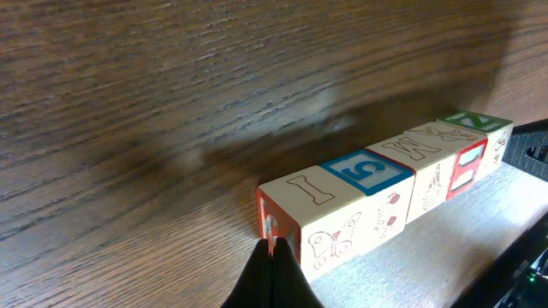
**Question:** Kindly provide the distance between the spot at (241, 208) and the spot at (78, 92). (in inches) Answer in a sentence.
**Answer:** The straight-line distance between the spot at (241, 208) and the spot at (78, 92) is 2.6 inches.

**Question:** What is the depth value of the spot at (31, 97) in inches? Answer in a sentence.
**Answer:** From the lens, the spot at (31, 97) is about 2.6 inches away.

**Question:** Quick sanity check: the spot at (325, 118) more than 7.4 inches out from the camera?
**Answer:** no

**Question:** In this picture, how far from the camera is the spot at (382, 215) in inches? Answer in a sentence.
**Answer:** The distance between the lens and the spot at (382, 215) is 4.5 inches.

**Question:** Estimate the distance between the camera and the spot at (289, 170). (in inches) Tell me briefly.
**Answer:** The depth of the spot at (289, 170) is 4.7 inches.

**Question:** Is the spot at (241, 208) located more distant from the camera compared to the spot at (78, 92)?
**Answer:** yes

